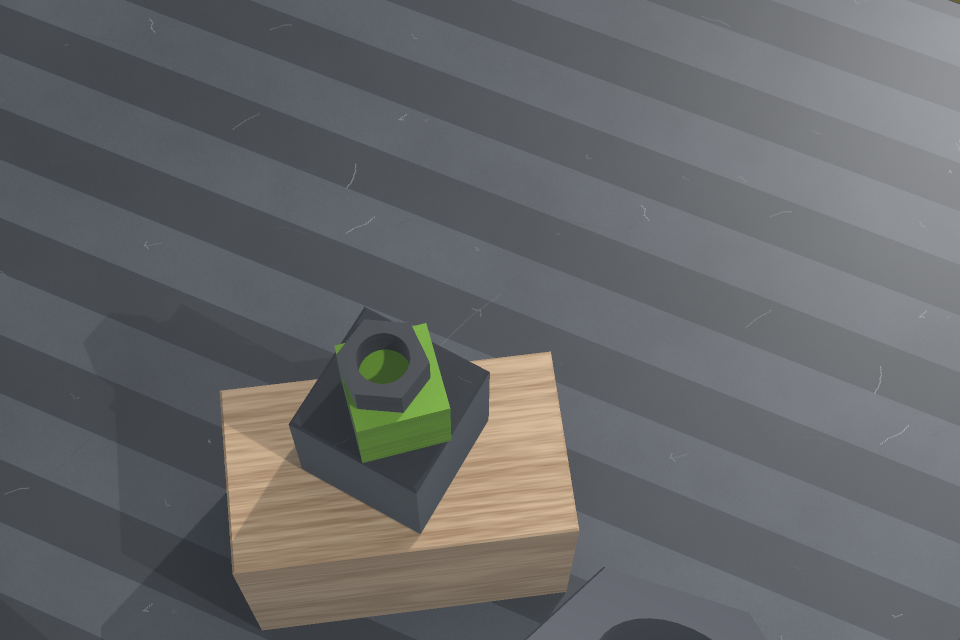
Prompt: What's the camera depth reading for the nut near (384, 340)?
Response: That's 15 inches.

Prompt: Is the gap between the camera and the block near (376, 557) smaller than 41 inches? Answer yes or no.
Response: yes

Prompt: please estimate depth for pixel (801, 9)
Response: Somewhere near 23 inches.

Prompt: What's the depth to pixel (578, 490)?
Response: 20 inches from the camera.

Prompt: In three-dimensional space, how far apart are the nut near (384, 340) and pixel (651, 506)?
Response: Close to 6 inches.

